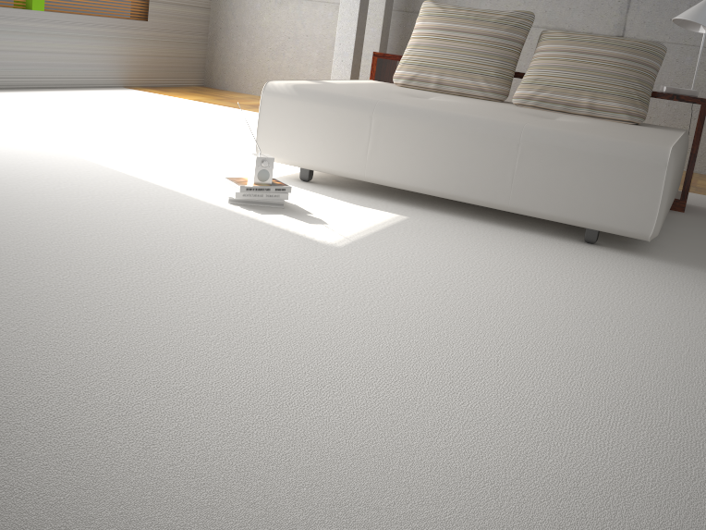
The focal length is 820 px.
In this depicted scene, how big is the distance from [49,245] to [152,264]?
38cm

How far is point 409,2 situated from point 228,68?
88.6 inches

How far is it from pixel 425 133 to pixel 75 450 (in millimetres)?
2817

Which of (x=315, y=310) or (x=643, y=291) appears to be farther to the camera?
(x=643, y=291)

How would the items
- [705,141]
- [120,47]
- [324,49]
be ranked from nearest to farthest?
1. [705,141]
2. [120,47]
3. [324,49]

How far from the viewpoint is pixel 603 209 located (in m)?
3.79

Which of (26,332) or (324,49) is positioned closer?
(26,332)

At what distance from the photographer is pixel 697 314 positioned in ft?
9.95

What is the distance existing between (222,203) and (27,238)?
1.05m

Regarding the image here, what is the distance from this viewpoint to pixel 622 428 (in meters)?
2.02

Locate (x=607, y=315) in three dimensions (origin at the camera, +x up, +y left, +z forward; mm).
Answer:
(-175, -887, 2879)

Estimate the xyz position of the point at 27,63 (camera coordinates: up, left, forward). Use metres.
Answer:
(1.71, 2.77, 6.81)

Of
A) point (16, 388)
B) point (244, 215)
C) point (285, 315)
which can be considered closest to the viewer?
point (16, 388)

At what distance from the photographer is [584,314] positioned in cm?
285

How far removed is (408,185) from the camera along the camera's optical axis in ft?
13.7

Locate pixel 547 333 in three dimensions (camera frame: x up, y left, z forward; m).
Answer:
(-0.21, -0.62, 2.62)

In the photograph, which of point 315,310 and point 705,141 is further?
point 705,141

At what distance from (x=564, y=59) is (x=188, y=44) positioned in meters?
5.02

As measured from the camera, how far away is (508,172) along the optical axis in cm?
393

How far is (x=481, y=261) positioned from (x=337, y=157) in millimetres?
1243

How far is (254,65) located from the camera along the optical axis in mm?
8885

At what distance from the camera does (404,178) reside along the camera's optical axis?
417 cm

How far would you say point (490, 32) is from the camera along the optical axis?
17.2 feet
